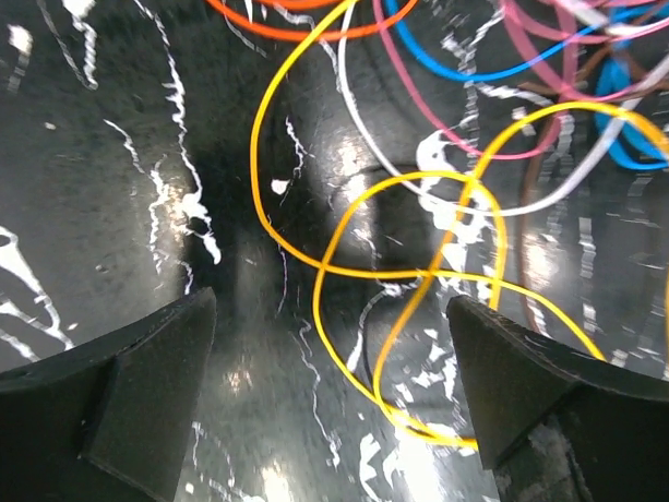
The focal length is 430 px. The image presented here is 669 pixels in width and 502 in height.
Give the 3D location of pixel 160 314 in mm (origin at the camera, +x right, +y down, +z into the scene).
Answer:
(-47, 17, 116)

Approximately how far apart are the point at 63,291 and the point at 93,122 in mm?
61

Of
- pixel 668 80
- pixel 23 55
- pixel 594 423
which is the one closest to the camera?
pixel 594 423

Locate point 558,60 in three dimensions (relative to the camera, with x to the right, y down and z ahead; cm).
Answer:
(7.9, -6.7, 14.7)

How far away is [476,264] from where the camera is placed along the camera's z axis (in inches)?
6.49

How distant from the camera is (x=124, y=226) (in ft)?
0.49

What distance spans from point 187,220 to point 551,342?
0.392 feet

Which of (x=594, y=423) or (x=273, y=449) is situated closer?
(x=594, y=423)

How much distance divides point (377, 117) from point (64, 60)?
102 millimetres

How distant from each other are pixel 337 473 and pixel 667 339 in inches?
6.13

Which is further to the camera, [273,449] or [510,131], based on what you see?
[273,449]

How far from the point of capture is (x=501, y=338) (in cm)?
10.5

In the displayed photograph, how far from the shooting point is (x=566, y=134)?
0.15m

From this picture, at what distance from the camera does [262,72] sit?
0.14 meters

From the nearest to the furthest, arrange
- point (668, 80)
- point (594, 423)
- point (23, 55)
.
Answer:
point (594, 423) < point (23, 55) < point (668, 80)

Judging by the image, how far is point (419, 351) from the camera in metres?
0.17

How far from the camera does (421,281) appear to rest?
0.16 m

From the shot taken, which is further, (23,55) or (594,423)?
(23,55)

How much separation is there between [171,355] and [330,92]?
0.10 metres

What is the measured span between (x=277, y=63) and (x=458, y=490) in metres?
0.20

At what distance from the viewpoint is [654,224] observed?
0.17 m

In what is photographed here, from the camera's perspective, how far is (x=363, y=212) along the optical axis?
0.15 metres

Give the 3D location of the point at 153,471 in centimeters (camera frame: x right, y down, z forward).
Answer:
(-4.3, 5.2, 10.0)
